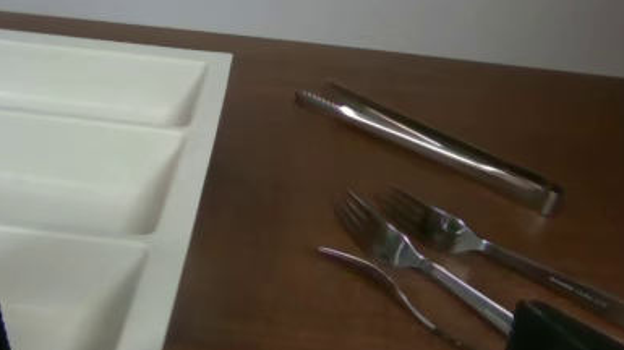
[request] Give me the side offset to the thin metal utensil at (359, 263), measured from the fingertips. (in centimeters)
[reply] Right 6.5 centimetres
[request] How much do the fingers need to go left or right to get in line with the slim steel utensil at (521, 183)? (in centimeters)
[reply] Right 20.0 centimetres
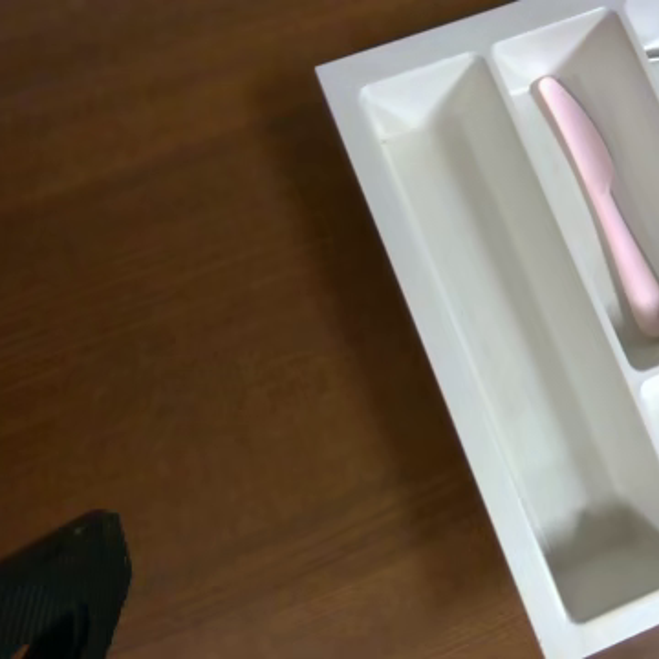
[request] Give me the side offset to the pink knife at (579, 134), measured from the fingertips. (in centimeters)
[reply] Right 10.4 centimetres
